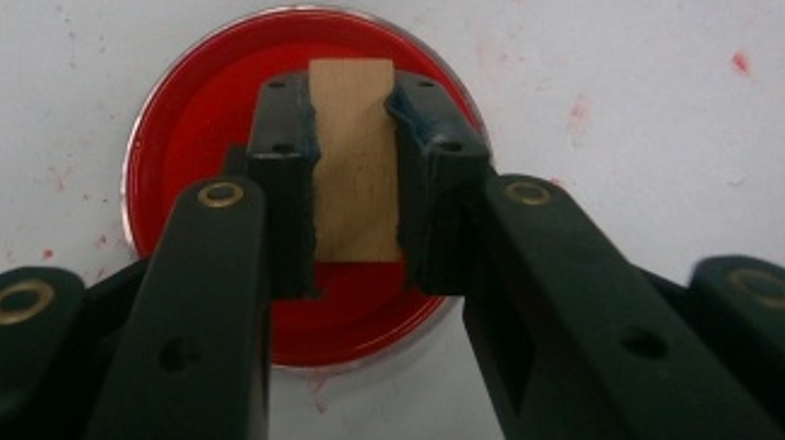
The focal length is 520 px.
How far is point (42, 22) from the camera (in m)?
0.133
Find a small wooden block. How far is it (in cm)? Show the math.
Pixel: (350, 82)
Endpoints: (351, 60), (356, 259)
Size in pixels = √((356 − 351)² + (259 − 60)²) = 199 px
Actual size ≈ 3.9 cm
Depth = focal length × actual size / size in pixels = 520 × 3.9 / 199 = 10.2 cm
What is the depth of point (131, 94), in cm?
12.8
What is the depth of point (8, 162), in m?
0.127
